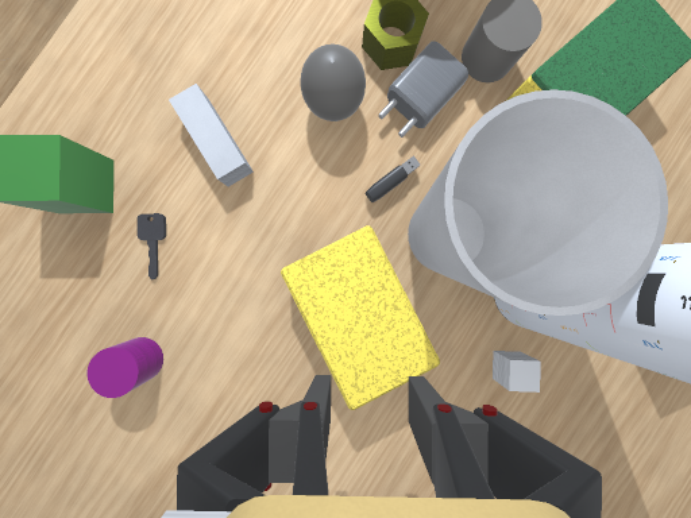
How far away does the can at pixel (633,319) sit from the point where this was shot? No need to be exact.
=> 103 mm
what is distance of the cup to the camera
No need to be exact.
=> 147 mm
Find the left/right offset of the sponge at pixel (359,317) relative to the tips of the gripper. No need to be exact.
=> Left by 3 mm
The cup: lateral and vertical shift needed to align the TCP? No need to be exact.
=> Right by 95 mm, up by 92 mm
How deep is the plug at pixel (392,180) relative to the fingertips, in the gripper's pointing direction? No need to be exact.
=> 64 mm
